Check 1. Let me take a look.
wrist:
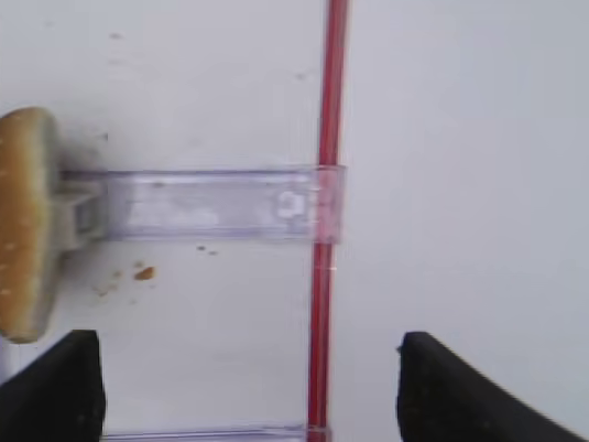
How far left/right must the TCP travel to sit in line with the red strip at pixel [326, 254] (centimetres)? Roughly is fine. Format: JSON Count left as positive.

{"left_cm": -4}

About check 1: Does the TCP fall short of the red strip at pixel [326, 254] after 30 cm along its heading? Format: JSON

{"answer": false}

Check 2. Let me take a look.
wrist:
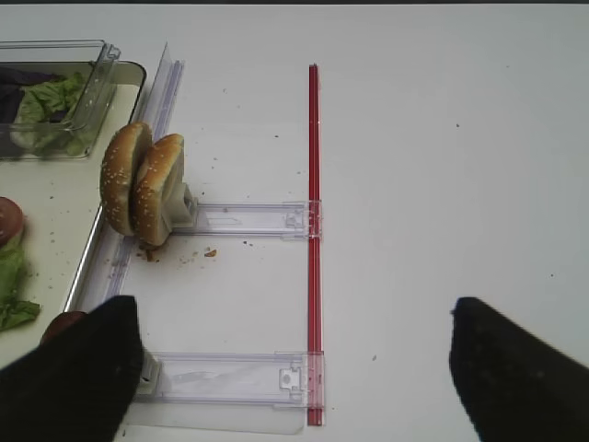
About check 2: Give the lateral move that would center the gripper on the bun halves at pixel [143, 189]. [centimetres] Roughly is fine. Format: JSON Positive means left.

{"left_cm": 11}

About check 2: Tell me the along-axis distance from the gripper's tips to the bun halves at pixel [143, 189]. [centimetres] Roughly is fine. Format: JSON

{"answer_cm": 21}

